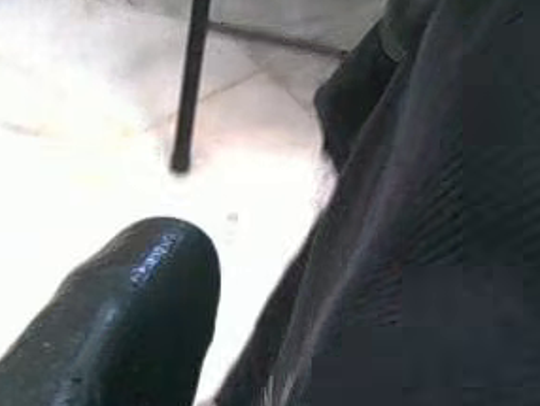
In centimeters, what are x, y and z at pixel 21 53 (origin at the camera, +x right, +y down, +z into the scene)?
(-30.3, -18.4, 101.9)

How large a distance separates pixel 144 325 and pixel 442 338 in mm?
29

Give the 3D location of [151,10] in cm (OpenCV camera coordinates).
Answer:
(-15.5, -26.0, 108.5)

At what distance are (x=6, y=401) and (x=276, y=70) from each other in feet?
3.342

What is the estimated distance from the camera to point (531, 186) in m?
0.072

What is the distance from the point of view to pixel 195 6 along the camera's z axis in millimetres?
898

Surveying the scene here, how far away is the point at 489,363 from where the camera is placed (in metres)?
0.071

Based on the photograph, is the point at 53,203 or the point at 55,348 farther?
the point at 53,203

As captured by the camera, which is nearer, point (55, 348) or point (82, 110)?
point (55, 348)

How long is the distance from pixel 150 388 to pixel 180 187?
2.875ft

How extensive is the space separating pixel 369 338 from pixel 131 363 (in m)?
0.023

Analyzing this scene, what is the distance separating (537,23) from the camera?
0.246 feet

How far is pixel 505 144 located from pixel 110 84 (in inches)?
38.35

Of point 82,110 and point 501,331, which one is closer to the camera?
point 501,331

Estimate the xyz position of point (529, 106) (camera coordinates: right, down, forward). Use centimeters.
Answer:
(2.6, -1.0, 7.4)

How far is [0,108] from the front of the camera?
3.203 ft

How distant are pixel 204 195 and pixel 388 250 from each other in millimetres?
873

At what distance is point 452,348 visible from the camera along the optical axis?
72 mm

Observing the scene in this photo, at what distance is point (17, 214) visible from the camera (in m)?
0.908

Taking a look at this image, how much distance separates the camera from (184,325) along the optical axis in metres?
0.088

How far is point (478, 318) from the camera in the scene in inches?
2.85
